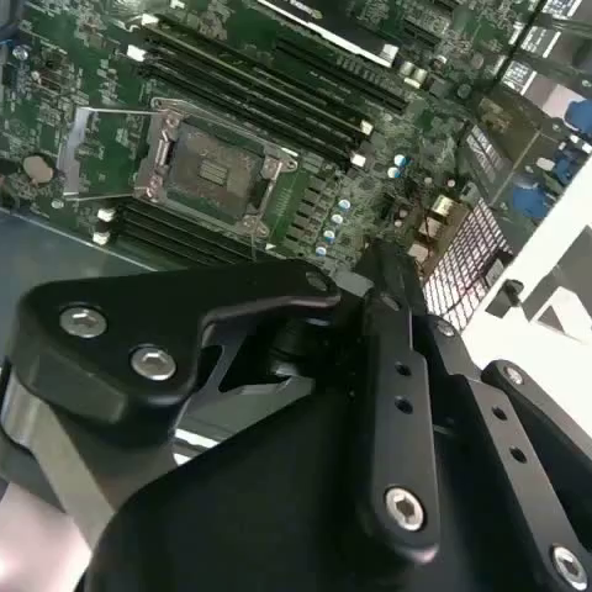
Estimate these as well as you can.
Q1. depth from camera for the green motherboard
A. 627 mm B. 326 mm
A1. B.

